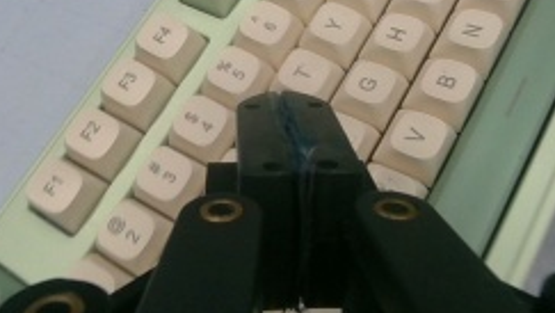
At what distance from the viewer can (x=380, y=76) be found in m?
0.144

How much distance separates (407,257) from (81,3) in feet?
0.680

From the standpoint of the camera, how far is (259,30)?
0.154m

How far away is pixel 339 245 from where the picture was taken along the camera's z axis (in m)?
0.090

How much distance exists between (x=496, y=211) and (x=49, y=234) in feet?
0.411

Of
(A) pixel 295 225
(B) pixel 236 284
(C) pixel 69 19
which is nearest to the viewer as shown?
(B) pixel 236 284

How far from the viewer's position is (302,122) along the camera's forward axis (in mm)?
106

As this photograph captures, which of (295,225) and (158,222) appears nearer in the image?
(295,225)

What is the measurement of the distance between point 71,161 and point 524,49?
0.134 m

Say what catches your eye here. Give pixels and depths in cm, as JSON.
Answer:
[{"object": "cream letter keys", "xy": [391, 65], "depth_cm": 14.8}]

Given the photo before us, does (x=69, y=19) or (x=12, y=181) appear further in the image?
(x=69, y=19)

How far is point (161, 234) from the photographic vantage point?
0.136 meters

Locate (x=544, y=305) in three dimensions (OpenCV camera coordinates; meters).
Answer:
(0.034, 0.019, 0.064)

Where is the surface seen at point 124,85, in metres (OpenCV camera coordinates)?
(-0.047, -0.022, 0.150)

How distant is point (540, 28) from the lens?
14.4 cm

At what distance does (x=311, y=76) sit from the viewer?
148 millimetres

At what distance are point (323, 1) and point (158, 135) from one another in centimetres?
6.8

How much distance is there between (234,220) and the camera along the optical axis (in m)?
0.077
